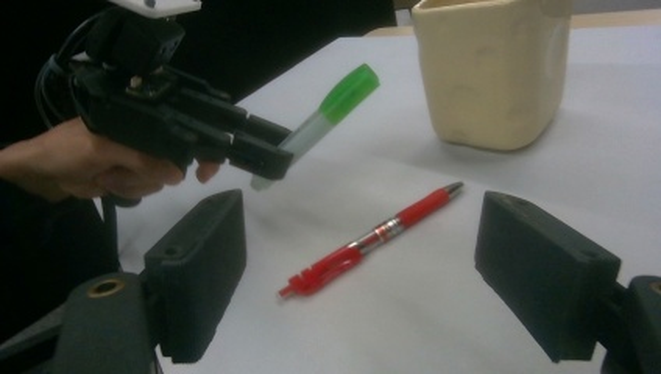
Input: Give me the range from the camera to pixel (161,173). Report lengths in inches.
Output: 9.1 inches
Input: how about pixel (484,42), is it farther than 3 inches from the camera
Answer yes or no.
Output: Yes
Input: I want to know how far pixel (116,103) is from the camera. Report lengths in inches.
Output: 7.5 inches
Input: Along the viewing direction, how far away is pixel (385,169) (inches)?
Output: 11.5 inches
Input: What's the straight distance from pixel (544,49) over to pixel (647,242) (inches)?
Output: 4.9 inches
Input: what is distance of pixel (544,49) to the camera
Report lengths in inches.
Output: 8.3 inches
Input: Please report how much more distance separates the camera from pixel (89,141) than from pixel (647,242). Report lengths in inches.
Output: 1.9 inches
